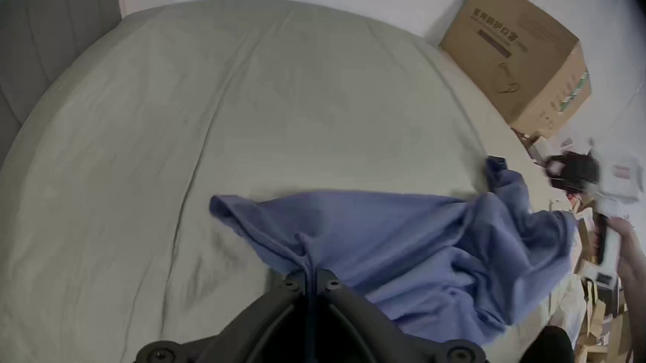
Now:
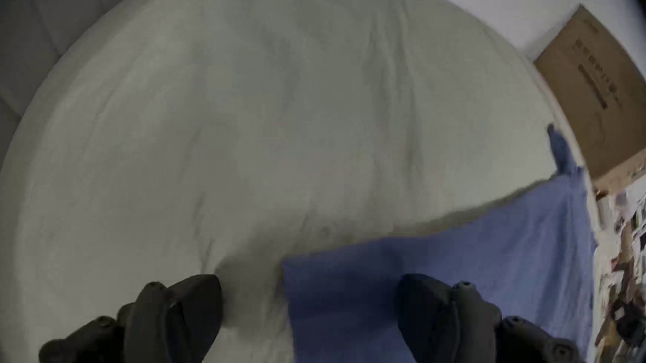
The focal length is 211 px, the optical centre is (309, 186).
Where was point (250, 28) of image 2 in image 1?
[181, 57]
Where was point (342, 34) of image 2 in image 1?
[228, 52]
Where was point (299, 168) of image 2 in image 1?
[192, 102]
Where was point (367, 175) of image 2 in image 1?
[221, 100]
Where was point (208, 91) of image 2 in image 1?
[159, 84]
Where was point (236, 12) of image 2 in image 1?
[174, 49]
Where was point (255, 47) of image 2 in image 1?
[182, 65]
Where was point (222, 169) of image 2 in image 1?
[163, 107]
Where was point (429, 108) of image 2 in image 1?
[268, 74]
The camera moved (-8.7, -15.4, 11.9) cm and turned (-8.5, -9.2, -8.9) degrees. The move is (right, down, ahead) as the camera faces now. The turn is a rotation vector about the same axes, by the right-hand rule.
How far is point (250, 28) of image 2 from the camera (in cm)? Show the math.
Same point in image 1: (181, 57)
Lens distortion: too large to triangulate
Depth ≈ 16.1 cm
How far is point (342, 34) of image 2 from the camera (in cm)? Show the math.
Same point in image 1: (228, 52)
Lens distortion: too large to triangulate
Depth ≈ 17.3 cm
